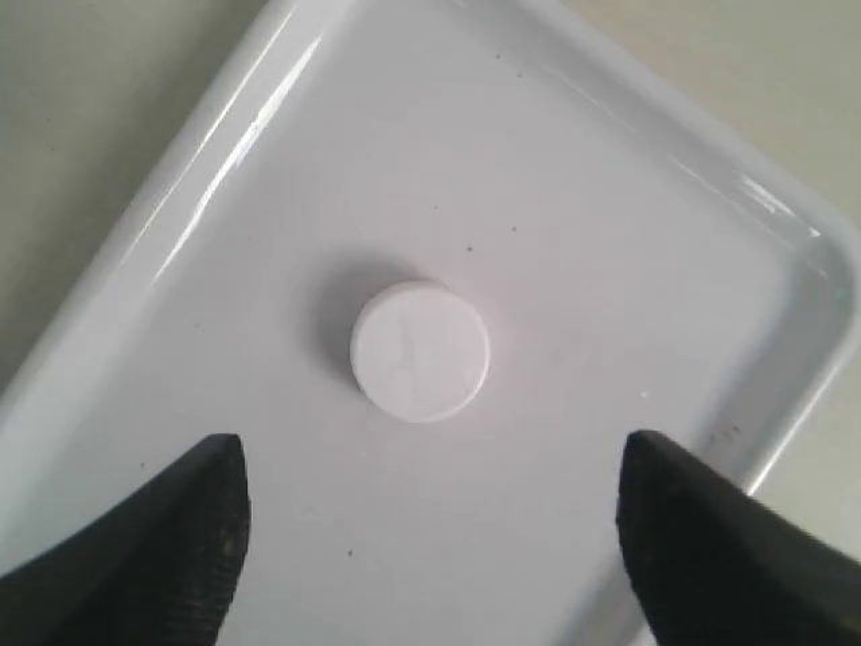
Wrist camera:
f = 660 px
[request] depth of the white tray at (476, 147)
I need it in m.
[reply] Depth: 0.191 meters.
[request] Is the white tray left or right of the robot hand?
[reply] My answer: right.
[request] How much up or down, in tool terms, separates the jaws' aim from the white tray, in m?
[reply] About 0.047 meters up.
